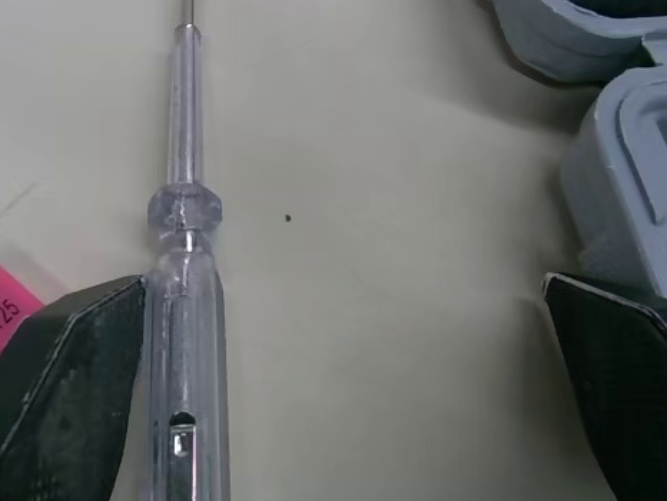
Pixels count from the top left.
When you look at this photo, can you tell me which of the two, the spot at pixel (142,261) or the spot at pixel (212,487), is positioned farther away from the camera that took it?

The spot at pixel (142,261).

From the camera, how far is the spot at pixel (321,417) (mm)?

93 mm.

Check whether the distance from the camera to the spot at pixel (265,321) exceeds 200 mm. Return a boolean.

False

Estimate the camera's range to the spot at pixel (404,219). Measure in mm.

108 mm.

